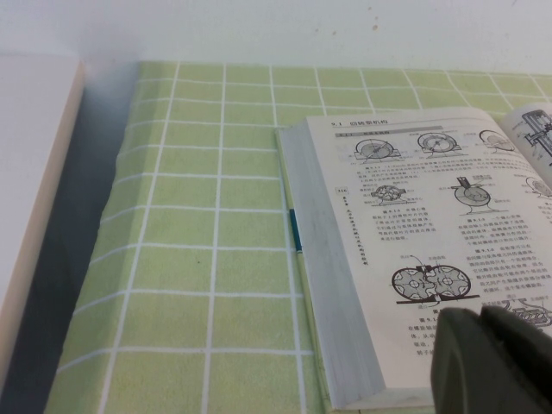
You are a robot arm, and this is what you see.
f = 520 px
Query: Report the point-to-point distance between the checked cloth at x=207, y=216 and the book at x=414, y=241. Report lengths in inches.
Result: 5.7 in
Query: How far from the camera would you say the book at x=414, y=241 is in inches?
Result: 13.2 in
Query: Please tell me the depth of the checked cloth at x=207, y=216 as seen from the camera. Report lengths in inches.
Result: 14.8 in
Query: Checking: how far is the point at x=530, y=391 from my camera right now in inches?
Result: 3.1 in
Query: Straight-line distance, the point at x=260, y=255 to the point at x=110, y=90 in inches?
Result: 13.9 in
Query: As seen in the photo, which lies farther from the camera: the point at x=153, y=63 or the point at x=260, y=255?
Result: The point at x=153, y=63
